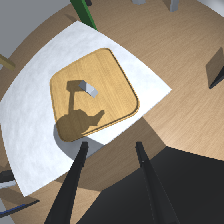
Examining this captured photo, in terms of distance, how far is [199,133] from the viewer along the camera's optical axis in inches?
37.03

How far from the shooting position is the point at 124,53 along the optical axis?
36.9 centimetres

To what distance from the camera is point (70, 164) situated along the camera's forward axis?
1.049ft

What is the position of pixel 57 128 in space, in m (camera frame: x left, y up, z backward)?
(0.186, -0.057, -0.342)

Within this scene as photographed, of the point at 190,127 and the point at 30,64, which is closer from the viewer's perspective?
the point at 30,64

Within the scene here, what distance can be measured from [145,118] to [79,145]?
2.975 feet

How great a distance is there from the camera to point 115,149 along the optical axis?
3.641 feet

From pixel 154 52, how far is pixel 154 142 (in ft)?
3.782

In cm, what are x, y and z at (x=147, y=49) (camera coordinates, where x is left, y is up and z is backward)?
(-48.7, 86.2, -129.7)

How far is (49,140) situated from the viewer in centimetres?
35.6

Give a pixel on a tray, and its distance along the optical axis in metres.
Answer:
(85,108), 0.347 metres

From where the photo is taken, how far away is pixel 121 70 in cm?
35.1

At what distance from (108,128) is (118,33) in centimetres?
177.0

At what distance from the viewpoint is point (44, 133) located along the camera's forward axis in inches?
14.45

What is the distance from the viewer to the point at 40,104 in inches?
15.92

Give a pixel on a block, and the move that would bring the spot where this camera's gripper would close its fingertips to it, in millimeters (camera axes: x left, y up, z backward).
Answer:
(88, 88), offset (70, 108, -192)

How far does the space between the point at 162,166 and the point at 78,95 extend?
688 millimetres

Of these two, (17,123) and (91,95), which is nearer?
(91,95)

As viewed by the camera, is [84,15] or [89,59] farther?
[84,15]
